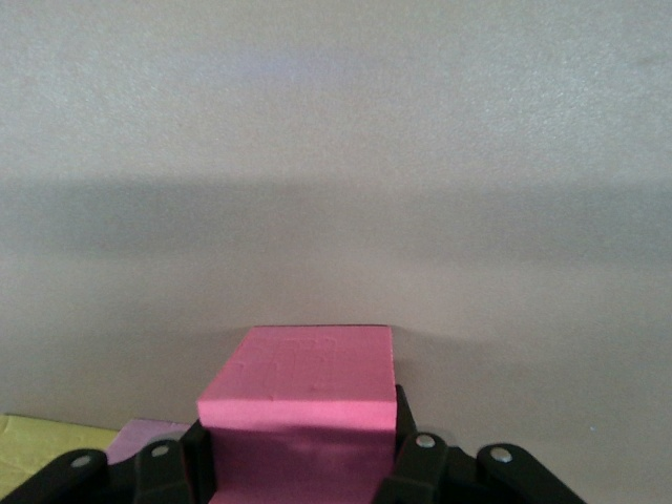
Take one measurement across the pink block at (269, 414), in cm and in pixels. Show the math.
Physical span ≈ 5.5 cm
Endpoints: (200, 414), (395, 414)
Apparent span = 395 - 200 = 195 px
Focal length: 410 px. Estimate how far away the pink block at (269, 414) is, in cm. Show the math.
Distance = focal length · physical span / apparent span = 410 · 5.5 / 195 = 11.6 cm
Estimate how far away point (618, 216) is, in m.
0.158
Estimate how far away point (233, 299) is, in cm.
17.6
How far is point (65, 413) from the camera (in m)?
0.195
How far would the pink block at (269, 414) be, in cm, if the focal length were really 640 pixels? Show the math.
Distance = focal length · physical span / apparent span = 640 · 5.5 / 195 = 18.1 cm
